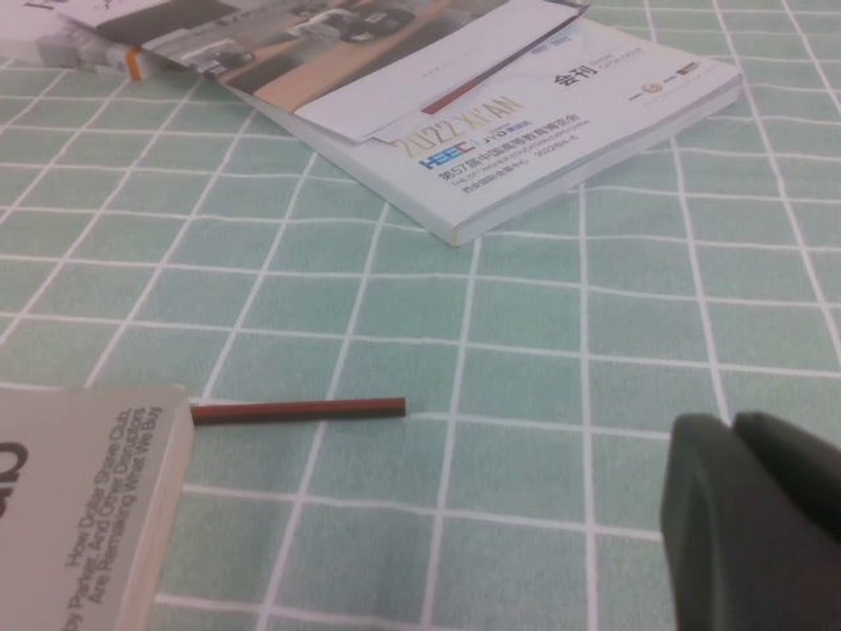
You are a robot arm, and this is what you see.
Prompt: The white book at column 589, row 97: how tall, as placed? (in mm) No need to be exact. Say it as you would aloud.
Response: eighteen millimetres

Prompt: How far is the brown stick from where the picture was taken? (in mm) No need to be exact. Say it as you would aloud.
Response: two hundred eighty-eight millimetres

